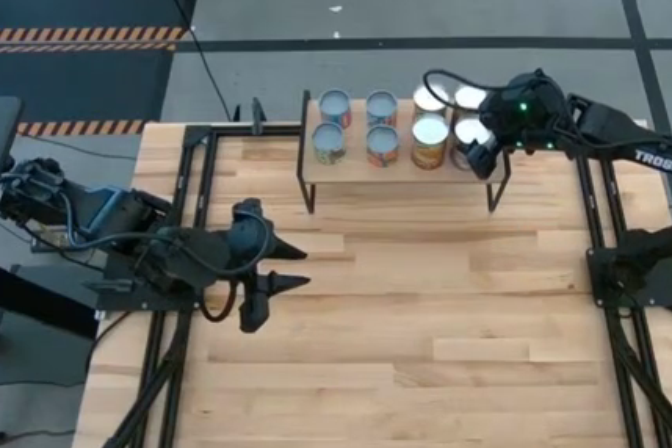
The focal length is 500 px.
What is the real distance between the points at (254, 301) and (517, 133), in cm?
48.3
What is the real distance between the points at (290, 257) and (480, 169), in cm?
34.0
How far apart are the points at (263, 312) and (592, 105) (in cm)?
54.2
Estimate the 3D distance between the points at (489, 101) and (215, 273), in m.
0.487
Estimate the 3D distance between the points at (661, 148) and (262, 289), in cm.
56.6
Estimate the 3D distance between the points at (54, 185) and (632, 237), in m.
0.903
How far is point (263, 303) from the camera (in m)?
0.610
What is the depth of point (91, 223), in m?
0.560
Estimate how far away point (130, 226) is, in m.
0.568
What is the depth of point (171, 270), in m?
0.521
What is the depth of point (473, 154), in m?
0.819
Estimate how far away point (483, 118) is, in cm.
80.8
